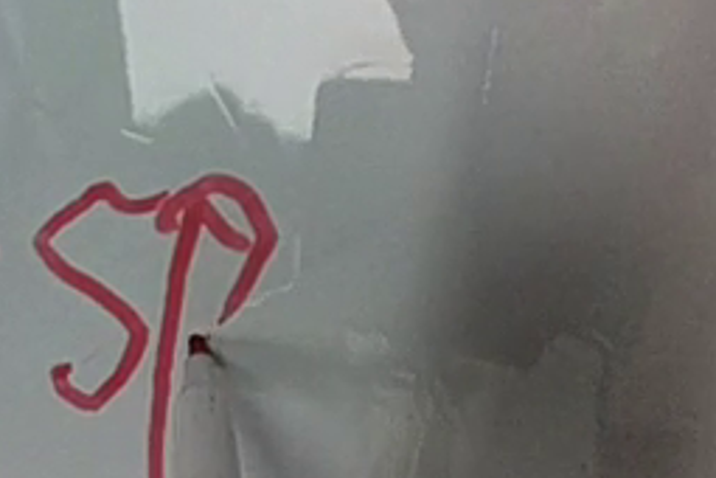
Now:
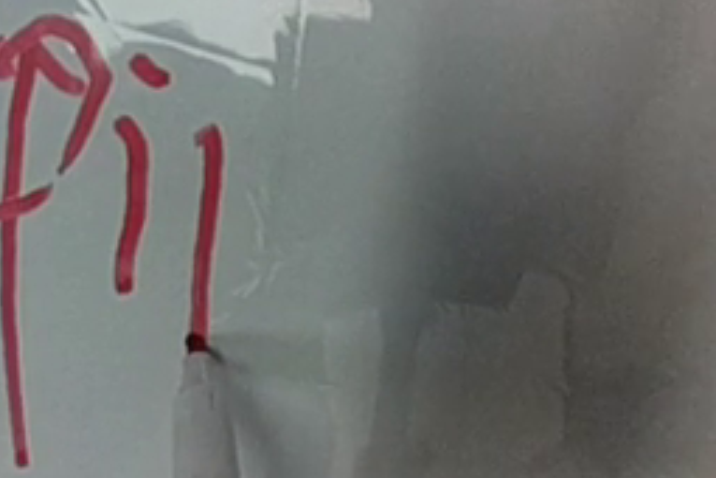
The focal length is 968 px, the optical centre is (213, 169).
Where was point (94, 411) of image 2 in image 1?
out of view
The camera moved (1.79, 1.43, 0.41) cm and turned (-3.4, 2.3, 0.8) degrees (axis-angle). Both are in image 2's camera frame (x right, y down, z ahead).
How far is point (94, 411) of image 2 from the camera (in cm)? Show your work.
In image 1: out of view, so can't triangulate
Depth by eye ≈ 15.6 cm
